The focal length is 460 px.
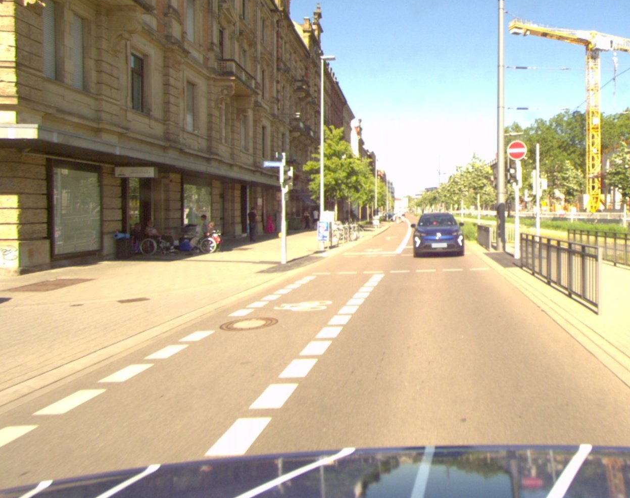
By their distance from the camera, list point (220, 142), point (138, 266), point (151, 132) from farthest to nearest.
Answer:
point (220, 142) > point (151, 132) > point (138, 266)

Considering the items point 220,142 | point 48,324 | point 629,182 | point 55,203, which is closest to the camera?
point 48,324

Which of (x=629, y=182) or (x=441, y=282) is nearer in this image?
(x=441, y=282)

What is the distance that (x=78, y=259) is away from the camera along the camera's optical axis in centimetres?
1581

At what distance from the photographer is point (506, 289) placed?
9.15 metres

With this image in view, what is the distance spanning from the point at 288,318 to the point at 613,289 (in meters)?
6.47

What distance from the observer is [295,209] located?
41690mm

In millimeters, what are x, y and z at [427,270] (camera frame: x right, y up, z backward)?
(3239, -638, -12661)

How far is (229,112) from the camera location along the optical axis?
1056 inches

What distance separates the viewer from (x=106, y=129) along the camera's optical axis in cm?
1613

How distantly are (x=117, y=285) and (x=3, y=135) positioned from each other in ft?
12.6

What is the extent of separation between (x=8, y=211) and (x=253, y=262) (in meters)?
6.41

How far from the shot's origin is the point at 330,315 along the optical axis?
25.9ft

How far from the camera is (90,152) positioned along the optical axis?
42.4ft

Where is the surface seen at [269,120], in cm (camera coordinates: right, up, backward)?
(-277, 910, -3389)

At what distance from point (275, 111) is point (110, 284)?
2440cm

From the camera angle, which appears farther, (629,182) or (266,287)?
(629,182)

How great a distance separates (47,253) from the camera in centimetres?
1428

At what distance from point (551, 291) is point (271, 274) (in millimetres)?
7896

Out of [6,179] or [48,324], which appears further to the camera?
[6,179]

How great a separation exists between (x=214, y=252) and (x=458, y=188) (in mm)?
26572

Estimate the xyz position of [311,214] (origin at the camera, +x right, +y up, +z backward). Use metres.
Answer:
(0.16, 2.98, -40.16)

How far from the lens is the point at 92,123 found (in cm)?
1586
